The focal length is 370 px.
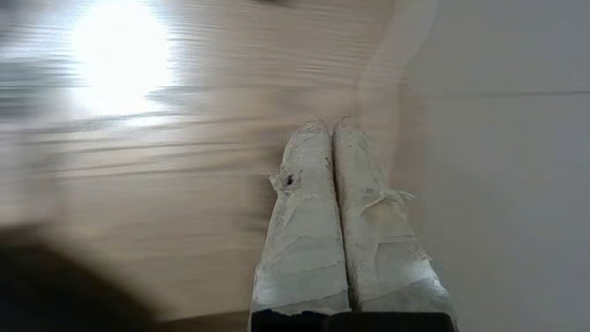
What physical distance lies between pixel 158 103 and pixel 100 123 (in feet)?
0.278

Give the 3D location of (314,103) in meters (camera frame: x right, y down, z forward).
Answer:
(0.031, -0.105, 0.618)

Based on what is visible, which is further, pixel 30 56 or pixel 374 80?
pixel 374 80

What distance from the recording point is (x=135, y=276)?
0.579 metres

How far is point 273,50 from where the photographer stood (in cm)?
58.4

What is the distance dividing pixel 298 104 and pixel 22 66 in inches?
15.31

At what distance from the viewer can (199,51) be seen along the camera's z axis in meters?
0.553

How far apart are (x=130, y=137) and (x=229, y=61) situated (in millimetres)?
184

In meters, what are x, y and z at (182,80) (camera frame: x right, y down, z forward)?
(-0.168, -0.128, 0.552)

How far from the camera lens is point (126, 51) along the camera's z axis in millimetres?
524

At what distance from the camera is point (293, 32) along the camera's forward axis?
0.588 m

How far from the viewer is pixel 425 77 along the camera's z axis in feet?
1.787

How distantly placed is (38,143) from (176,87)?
0.661ft

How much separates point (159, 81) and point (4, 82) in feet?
0.636

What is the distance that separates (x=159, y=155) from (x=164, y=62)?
0.137 m

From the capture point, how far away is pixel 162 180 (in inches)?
22.16

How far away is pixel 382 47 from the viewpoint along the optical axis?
0.634m

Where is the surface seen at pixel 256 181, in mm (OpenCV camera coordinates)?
(-63, 24, 610)

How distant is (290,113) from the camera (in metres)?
0.609
